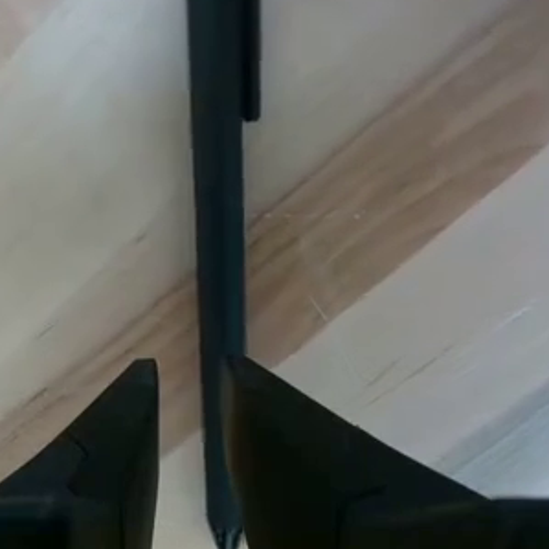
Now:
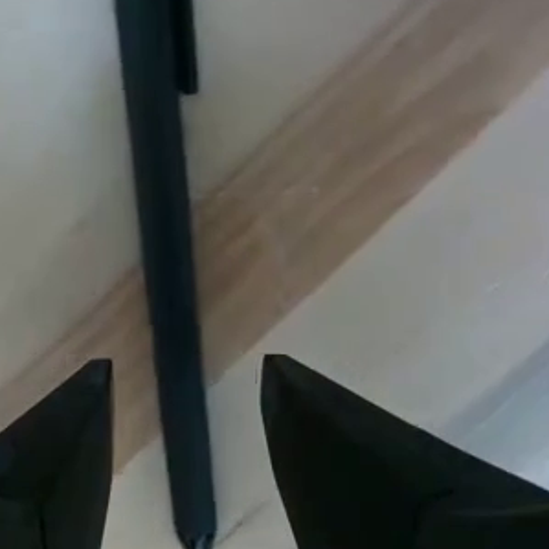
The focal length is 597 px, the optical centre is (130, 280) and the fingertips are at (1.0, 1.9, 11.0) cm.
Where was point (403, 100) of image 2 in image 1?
[446, 135]
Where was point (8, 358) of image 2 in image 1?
[63, 353]
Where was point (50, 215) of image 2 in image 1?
[112, 225]
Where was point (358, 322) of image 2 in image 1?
[388, 340]
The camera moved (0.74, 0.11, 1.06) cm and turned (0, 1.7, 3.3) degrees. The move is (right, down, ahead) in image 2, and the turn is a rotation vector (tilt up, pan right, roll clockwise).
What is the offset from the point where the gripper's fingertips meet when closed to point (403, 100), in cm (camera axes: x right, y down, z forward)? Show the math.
In image 1: (446, 135)
Lens distortion: small
Without the rotation = (446, 135) rotated by (0, -1.7, -3.3) degrees = (415, 120)
Shift in y = 120 - 100 = 20 px
Pixels from centre = 120 - 280 = -160 px
Depth = (focal length · move down - pixels from centre · move ahead) / shift = (597 · 0.11 - (-160) · 1.06) / 20 = (65.67 - (-169.6)) / 20 = 235.27 / 20 = 11.8 cm
Right of the camera = (x - centre x) · depth / focal length = (403 - 130) · 11.8 / 597 = 5.4 cm
Down from the camera = (y - centre y) · depth / focal length = (100 - 280) · 11.8 / 597 = -3.6 cm
Offset = (right, down, depth) - fingertips = (5.4, -3.6, 11.8) - (1.0, 1.9, 11.0) = (4.4, -5.5, 0.8) cm
Between the fingers? no
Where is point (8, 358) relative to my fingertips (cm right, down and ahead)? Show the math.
In image 1: (63, 353)
Lens distortion: small
Without the rotation = (63, 353) rotated by (0, -1.7, -3.3) degrees = (49, 358)
Shift in x = 49 - 8 = 41 px
Pixels from centre = 49 - 130 = -81 px
Depth = (focal length · move right - pixels from centre · move ahead) / shift = (597 · 0.74 - (-81) · 1.06) / 41 = (441.78 - (-85.86)) / 41 = 527.64 / 41 = 12.9 cm
Right of the camera = (x - centre x) · depth / focal length = (8 - 130) · 12.9 / 597 = -2.6 cm
Down from the camera = (y - centre y) · depth / focal length = (358 - 280) · 12.9 / 597 = 1.7 cm
Offset = (right, down, depth) - fingertips = (-2.6, 1.7, 12.9) - (1.0, 1.9, 11.0) = (-3.6, -0.2, 1.9) cm
Between the fingers? no
